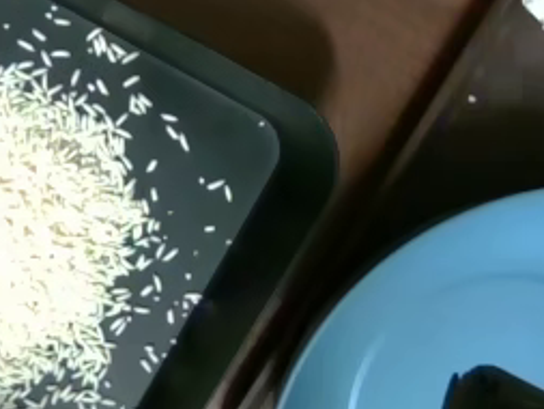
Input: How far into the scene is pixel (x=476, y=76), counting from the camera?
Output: roughly 27.6 cm
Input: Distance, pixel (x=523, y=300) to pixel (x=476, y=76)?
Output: roughly 8.7 cm
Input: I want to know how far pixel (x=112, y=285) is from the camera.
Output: roughly 26.3 cm
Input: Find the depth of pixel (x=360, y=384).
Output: roughly 28.3 cm
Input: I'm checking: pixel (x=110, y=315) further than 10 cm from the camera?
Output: yes
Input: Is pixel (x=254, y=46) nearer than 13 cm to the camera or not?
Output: no
